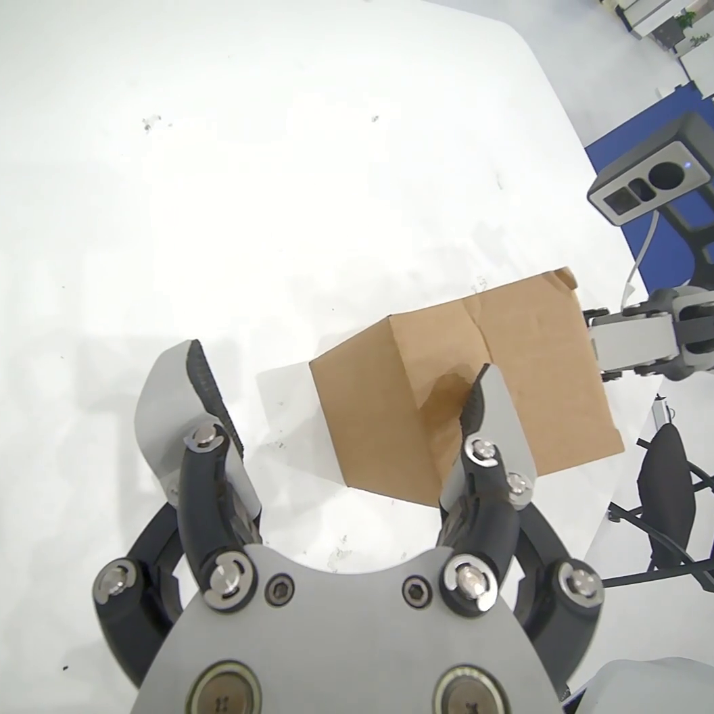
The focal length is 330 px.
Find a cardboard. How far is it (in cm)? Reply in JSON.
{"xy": [395, 387], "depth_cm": 12.6}
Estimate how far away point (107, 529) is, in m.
0.133
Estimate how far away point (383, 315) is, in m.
0.227
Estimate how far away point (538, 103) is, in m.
0.430
